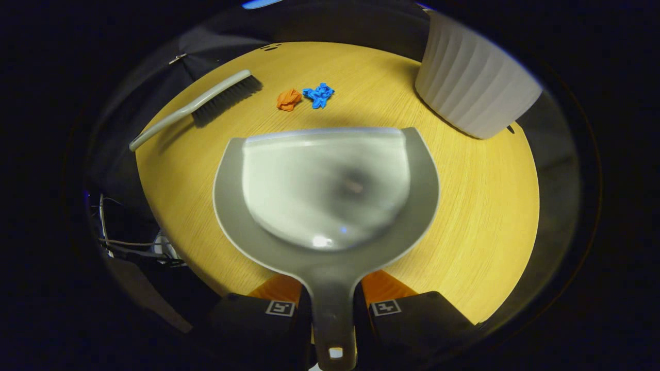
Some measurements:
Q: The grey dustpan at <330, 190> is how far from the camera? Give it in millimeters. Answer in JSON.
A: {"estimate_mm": 155}
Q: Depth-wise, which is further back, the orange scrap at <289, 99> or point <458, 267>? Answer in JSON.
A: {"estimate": "orange scrap at <289, 99>"}
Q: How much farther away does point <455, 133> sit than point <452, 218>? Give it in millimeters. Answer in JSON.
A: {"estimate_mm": 38}
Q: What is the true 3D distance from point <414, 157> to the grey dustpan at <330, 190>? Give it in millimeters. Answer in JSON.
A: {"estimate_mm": 93}
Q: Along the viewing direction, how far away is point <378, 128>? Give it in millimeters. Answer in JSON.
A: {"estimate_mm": 159}
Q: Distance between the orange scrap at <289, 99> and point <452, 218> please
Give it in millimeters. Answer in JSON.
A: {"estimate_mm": 257}
